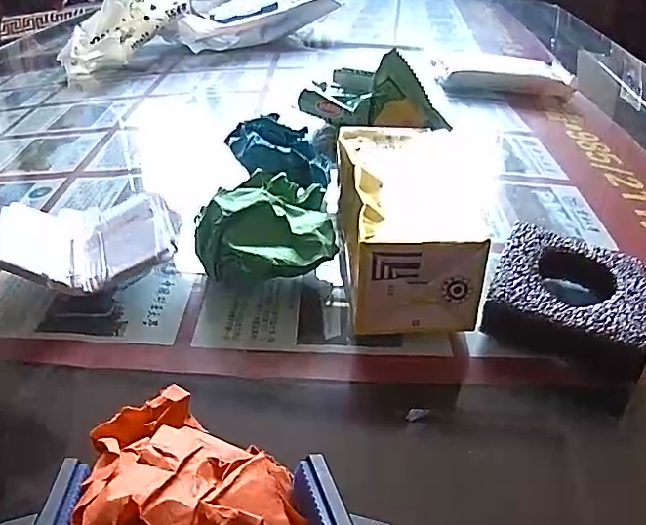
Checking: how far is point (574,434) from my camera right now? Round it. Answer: Maybe 18 centimeters.
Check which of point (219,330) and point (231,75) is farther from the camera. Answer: The more distant is point (231,75).
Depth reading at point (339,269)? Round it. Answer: Close to 26 centimeters.
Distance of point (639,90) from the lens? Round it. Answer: It's 58 centimeters away.
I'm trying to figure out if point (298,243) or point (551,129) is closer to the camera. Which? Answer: point (298,243)
